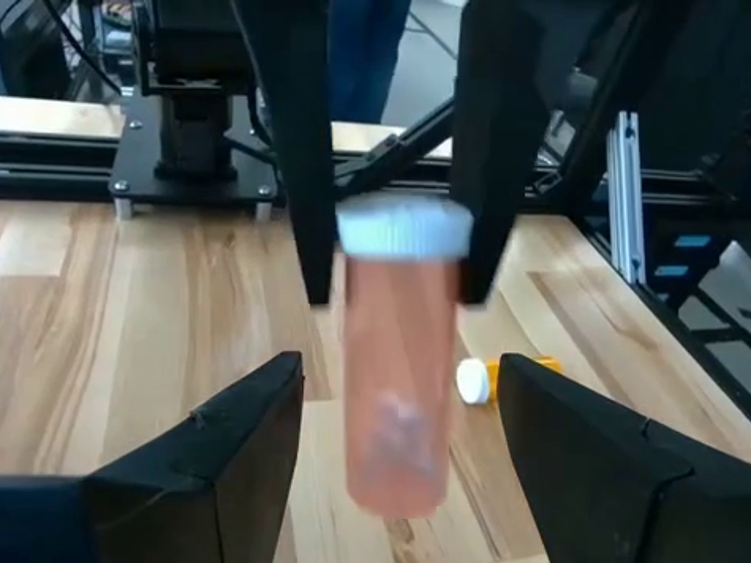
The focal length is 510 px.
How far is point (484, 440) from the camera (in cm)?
29.2
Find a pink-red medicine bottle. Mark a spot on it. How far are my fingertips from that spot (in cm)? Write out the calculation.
Where the fingertips would meet: at (411, 378), depth ≈ 11.0 cm
Pink-red medicine bottle: at (397, 394), depth ≈ 10.5 cm
Ahead = object depth - fingertip depth = 10.5 - 11.0 = -0.5 cm
Right of the fingertips ≈ -0.3 cm
Down from the fingertips ≈ 0.3 cm
Distance = sqrt(ahead^2 + right^2 + down^2) = sqrt((-0.5)^2 + (-0.3)^2 + 0.3^2) = 0.7 cm
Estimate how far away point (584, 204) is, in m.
0.503
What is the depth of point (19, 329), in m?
0.293
